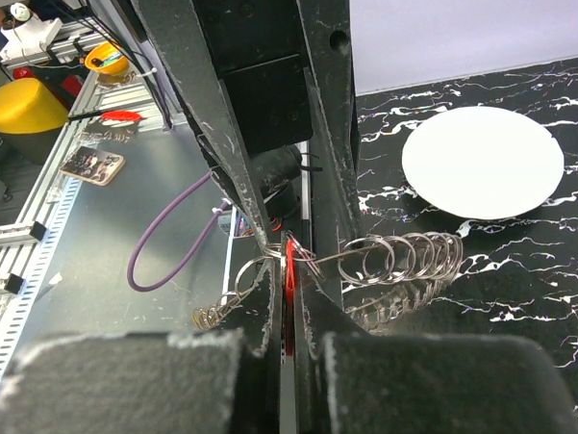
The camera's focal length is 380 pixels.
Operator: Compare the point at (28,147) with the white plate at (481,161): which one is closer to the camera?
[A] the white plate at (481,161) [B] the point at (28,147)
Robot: A
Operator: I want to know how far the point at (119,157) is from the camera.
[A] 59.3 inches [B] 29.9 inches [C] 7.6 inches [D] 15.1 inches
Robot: B
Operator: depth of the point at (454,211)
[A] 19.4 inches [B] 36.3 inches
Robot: A
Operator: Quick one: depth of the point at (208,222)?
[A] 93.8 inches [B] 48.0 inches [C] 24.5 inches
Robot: C
